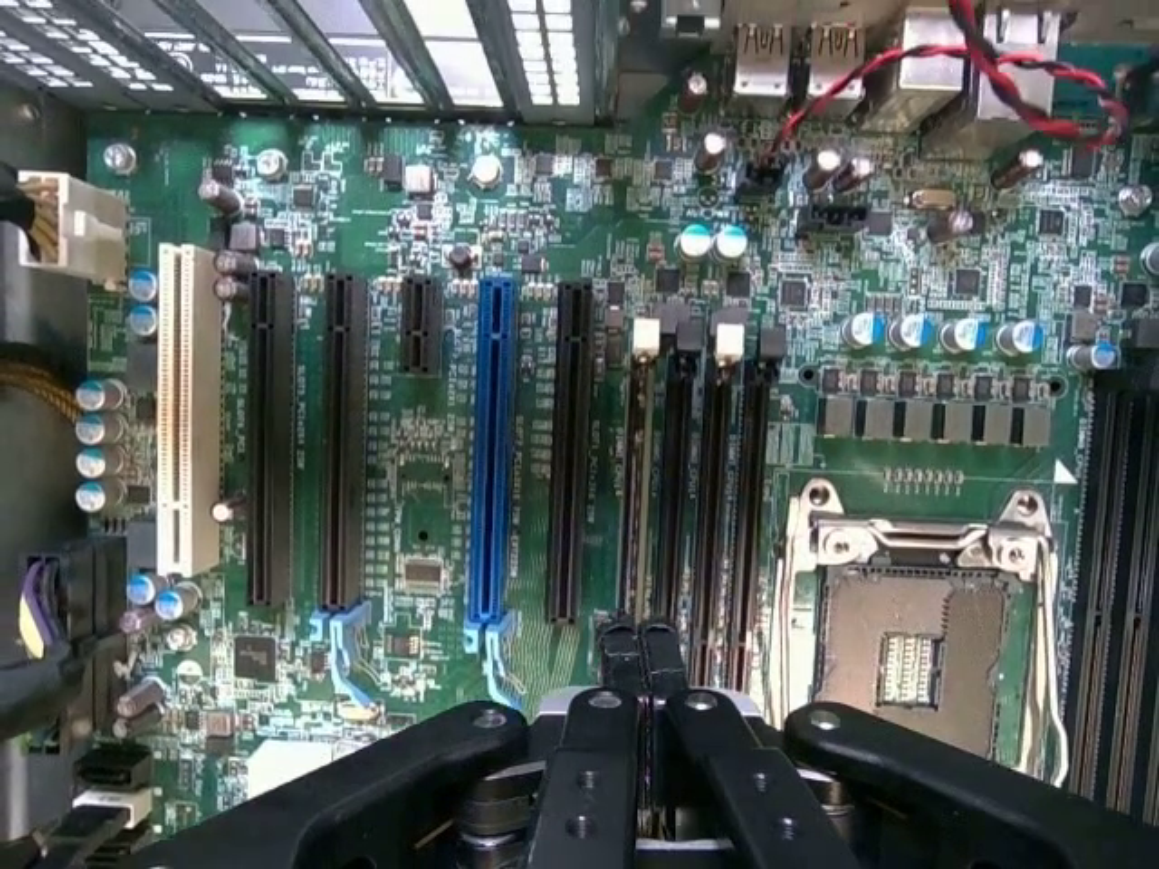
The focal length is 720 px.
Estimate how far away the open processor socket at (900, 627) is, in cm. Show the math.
Actual size ≈ 7.7 cm
Endpoints: (770, 621), (1054, 636)
Size in the image = √((1054 − 770)² + (636 − 621)²) = 284 px
Distance = focal length × actual size ÷ size in the image = 720 × 7.7 ÷ 284 = 19.5 cm
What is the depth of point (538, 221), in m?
0.19
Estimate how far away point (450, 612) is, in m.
0.20
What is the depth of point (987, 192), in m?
0.19
